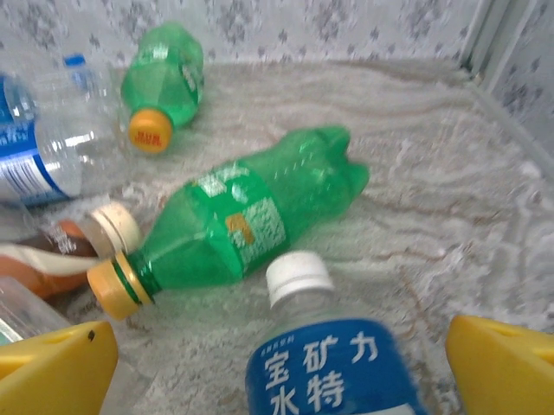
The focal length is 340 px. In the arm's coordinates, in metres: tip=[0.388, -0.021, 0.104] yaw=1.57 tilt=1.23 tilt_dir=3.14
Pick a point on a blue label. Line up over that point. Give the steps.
Blue label: at (325, 367)
Going straight down, the gripper lands at: (282, 370)
Offset right in the image ≈ 0.014 m
Offset up in the image ≈ -0.001 m
Image right, in the arm's axes = (cos(yaw), sin(yaw)) = (cos(1.57), sin(1.57)) = (0.001, 1.000)
Image up, in the arm's axes = (-sin(yaw), cos(yaw)) = (-1.000, 0.001)
Move = offset right × image right + offset up × image up = 0.014 × (0.001, 1.000) + (-0.001) × (-1.000, 0.001) = (0.001, 0.014) m
Target = tip + move = (0.388, -0.021) + (0.001, 0.014) = (0.389, -0.007) m
Length of the move = √(0.001² + 0.014²) = 0.014 m
Lined up already (within 0.02 m)? 0.014 < 0.02, so yes
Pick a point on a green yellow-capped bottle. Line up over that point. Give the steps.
Green yellow-capped bottle: at (252, 220)
Going straight down, the gripper lands at: (282, 370)
Offset right in the image ≈ -0.013 m
Offset up in the image ≈ 0.073 m
Image right, in the arm's axes = (cos(yaw), sin(yaw)) = (cos(1.57), sin(1.57)) = (0.001, 1.000)
Image up, in the arm's axes = (-sin(yaw), cos(yaw)) = (-1.000, 0.001)
Move = offset right × image right + offset up × image up = -0.013 × (0.001, 1.000) + 0.073 × (-1.000, 0.001) = (-0.073, -0.013) m
Target = tip + move = (0.388, -0.021) + (-0.073, -0.013) = (0.315, -0.034) m
Length of the move = √((-0.073)² + (-0.013)²) = 0.074 m
Lined up already (within 0.02 m)? 0.074 ≥ 0.02, so no
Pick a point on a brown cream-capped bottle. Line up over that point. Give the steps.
Brown cream-capped bottle: at (52, 254)
Going straight down, the gripper lands at: (282, 370)
Offset right in the image ≈ -0.116 m
Offset up in the image ≈ 0.066 m
Image right, in the arm's axes = (cos(yaw), sin(yaw)) = (cos(1.57), sin(1.57)) = (0.001, 1.000)
Image up, in the arm's axes = (-sin(yaw), cos(yaw)) = (-1.000, 0.001)
Move = offset right × image right + offset up × image up = -0.116 × (0.001, 1.000) + 0.066 × (-1.000, 0.001) = (-0.066, -0.116) m
Target = tip + move = (0.388, -0.021) + (-0.066, -0.116) = (0.322, -0.137) m
Length of the move = √((-0.066)² + (-0.116)²) = 0.133 m
Lined up already (within 0.02 m)? 0.133 ≥ 0.02, so no
